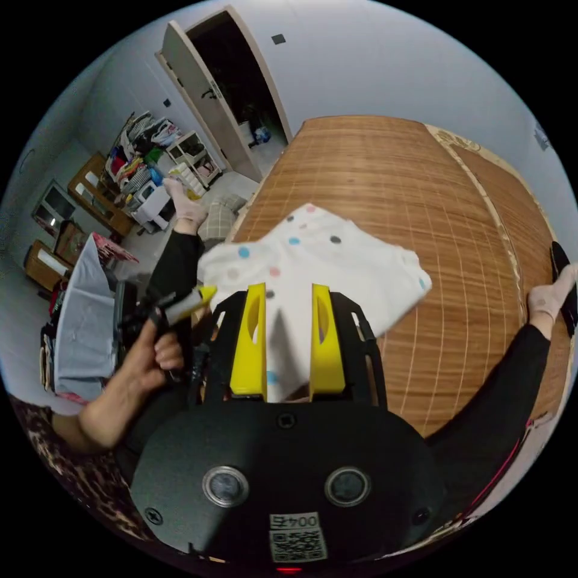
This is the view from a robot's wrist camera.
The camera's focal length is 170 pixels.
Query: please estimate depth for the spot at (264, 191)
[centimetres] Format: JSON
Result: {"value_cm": 55.9}
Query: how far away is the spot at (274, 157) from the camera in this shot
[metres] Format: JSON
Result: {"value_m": 2.189}
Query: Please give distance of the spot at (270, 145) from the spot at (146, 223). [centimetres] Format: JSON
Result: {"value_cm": 261.3}
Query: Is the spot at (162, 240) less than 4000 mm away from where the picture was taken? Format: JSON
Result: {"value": true}
